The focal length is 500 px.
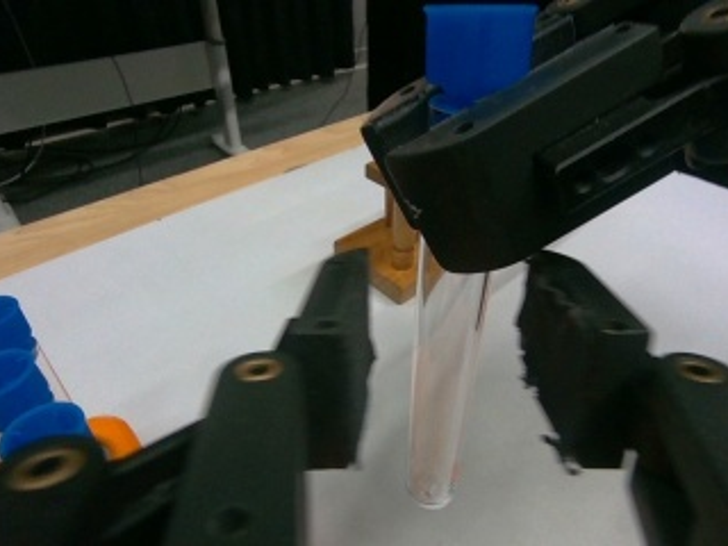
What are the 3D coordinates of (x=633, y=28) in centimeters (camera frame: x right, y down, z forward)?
(3.8, -3.4, 6.6)

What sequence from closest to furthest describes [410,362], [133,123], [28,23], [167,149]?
[410,362]
[28,23]
[167,149]
[133,123]

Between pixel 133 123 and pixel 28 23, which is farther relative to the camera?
pixel 133 123

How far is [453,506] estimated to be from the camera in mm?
214

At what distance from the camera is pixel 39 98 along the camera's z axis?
1.476 metres

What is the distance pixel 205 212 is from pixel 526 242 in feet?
1.191

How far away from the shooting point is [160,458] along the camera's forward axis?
6.7 cm

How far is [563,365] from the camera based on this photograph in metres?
0.080

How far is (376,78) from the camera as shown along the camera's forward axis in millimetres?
1511

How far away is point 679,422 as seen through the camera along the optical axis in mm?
60

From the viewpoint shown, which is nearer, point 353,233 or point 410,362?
point 410,362

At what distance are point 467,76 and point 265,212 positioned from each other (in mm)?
344

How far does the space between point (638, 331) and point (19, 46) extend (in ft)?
6.674

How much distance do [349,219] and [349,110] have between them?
6.589ft

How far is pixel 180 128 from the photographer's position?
2086mm

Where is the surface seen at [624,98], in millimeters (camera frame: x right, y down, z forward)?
(37, -25, 67)

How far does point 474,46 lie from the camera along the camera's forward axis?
7.0 cm
